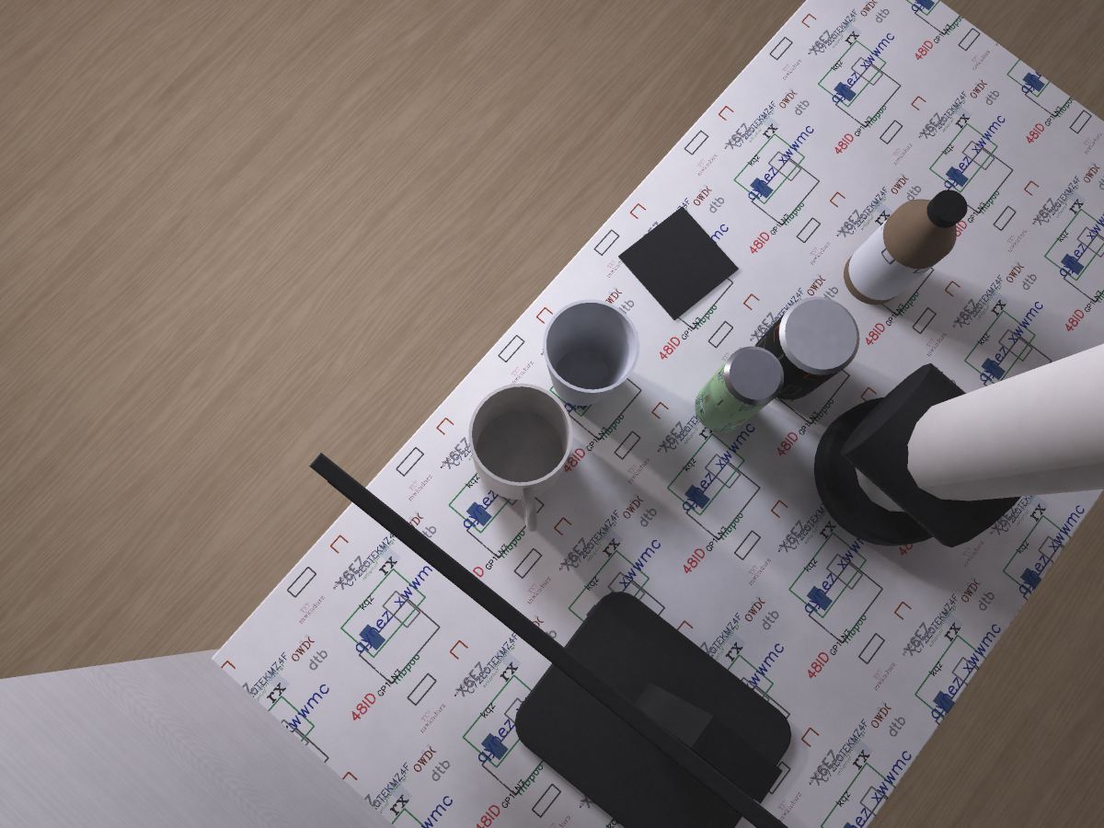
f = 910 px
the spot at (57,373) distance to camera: 175 centimeters.
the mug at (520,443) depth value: 90 centimeters.
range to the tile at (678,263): 95 centimeters.
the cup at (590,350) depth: 92 centimeters.
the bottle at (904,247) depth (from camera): 83 centimeters.
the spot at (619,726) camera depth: 84 centimeters.
